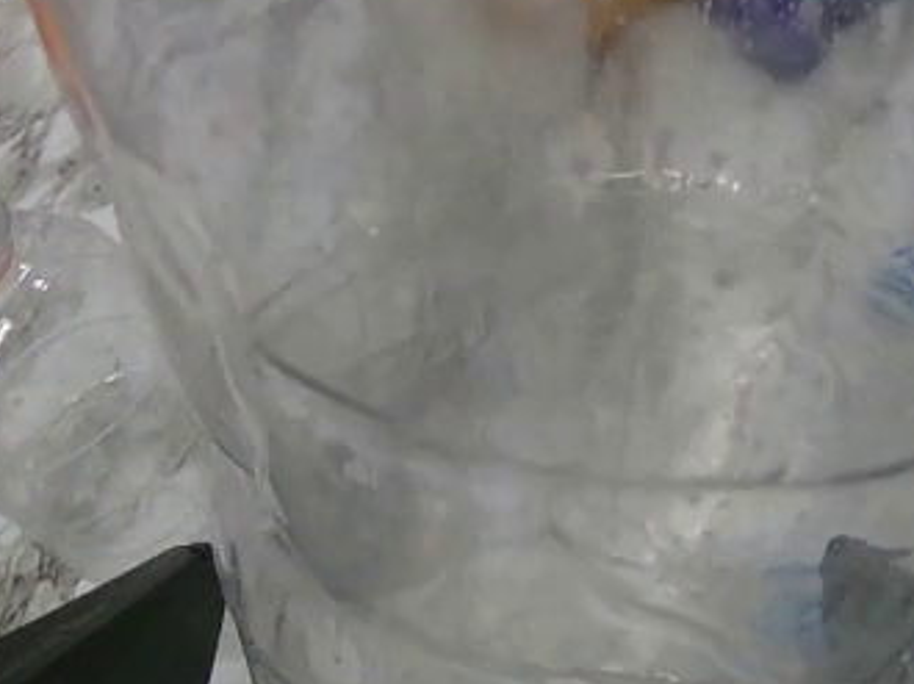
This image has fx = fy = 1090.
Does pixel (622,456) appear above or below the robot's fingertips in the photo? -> above
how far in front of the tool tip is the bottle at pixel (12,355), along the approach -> 2.9 in
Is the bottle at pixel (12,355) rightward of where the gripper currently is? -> no
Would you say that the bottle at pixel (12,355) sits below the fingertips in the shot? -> no
